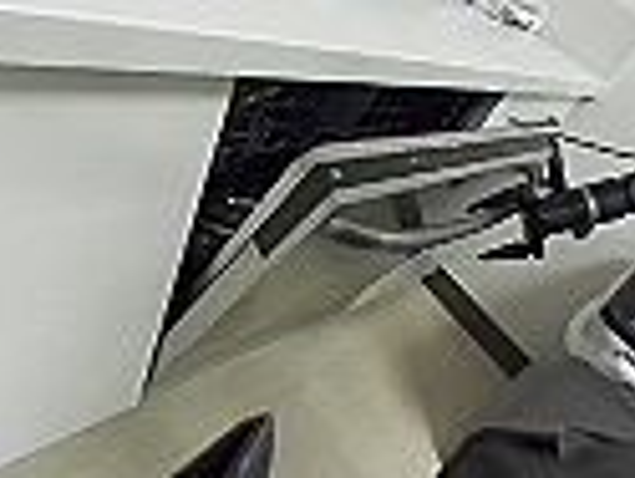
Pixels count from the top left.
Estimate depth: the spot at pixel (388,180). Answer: Approx. 50.0 cm
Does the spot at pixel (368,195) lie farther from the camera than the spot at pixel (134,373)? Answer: No
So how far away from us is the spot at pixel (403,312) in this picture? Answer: Approx. 158.9 cm
